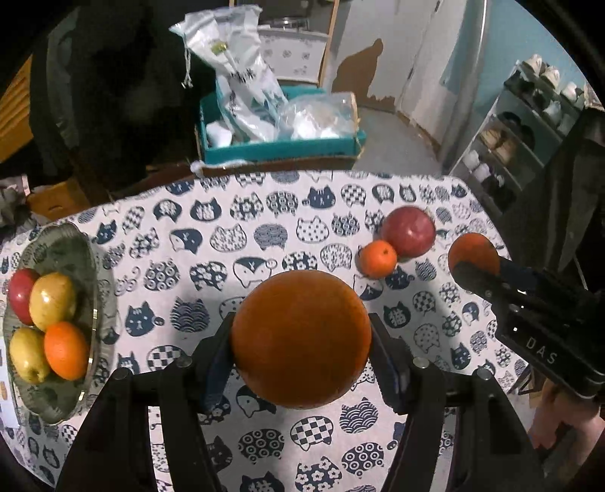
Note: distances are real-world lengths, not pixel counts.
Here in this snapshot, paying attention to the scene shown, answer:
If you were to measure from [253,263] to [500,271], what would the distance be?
24.1 centimetres

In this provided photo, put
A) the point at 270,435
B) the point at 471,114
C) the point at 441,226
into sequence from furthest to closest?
the point at 471,114 → the point at 441,226 → the point at 270,435

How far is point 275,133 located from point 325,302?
0.460 metres

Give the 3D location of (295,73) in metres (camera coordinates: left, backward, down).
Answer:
(0.015, -0.529, -0.533)

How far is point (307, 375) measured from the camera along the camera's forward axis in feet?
0.255

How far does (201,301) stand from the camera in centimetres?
21.3

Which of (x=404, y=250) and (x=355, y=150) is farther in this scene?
(x=355, y=150)

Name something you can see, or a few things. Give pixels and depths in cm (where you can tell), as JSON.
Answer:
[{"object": "glass bowl", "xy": [81, 254]}, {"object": "teal box", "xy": [280, 148], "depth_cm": 40.9}, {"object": "red apple", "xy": [407, 231], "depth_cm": 25.7}, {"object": "shelf rack", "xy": [518, 125]}, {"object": "small tangerine", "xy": [377, 259], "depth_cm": 25.3}]

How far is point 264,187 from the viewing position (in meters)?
0.291

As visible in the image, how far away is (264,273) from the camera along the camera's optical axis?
0.251 metres

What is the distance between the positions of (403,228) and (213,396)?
0.856ft

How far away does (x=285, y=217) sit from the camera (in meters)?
0.290

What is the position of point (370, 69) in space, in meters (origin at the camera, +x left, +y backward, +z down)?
(-0.482, -1.175, -1.295)

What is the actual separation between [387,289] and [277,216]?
0.165 m

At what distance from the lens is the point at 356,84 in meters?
1.290

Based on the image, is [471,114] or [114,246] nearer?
[114,246]

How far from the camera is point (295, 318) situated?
0.271 ft

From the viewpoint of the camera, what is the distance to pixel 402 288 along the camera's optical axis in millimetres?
281
